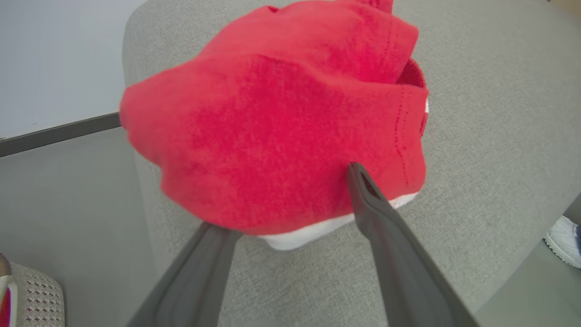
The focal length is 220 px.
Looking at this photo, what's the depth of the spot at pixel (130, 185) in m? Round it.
It's 0.48 metres away.

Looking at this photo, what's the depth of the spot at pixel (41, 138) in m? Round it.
It's 0.48 metres away.

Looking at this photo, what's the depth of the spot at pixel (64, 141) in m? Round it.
It's 0.48 metres away.

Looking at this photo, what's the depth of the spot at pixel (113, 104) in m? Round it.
It's 0.54 metres away.

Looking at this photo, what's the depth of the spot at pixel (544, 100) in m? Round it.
It's 0.22 metres away.

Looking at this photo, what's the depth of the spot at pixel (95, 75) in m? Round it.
It's 0.47 metres away.

